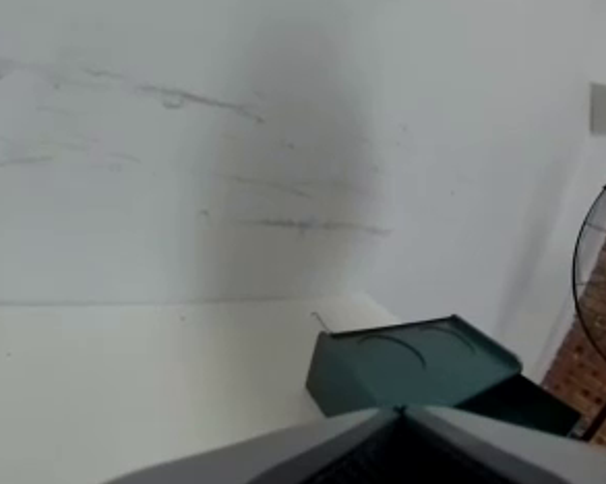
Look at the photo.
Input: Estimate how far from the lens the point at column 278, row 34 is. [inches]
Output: 15.6 inches
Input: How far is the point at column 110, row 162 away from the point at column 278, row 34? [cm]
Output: 26.8 centimetres
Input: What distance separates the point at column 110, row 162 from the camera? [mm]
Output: 372 millimetres
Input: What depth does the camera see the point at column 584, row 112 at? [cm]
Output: 84.7 centimetres
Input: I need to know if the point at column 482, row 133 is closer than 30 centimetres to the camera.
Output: no
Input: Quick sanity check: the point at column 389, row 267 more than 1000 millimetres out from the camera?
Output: no
